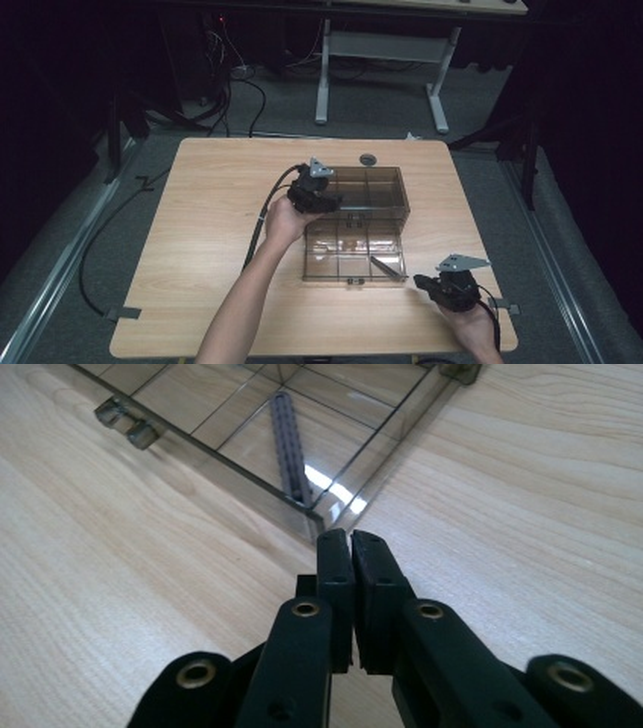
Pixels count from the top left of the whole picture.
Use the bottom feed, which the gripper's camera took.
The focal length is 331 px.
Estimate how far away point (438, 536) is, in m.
0.135
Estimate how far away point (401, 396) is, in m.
0.171
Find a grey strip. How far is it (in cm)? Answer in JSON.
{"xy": [290, 443], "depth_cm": 15.7}
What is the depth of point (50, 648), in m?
0.128
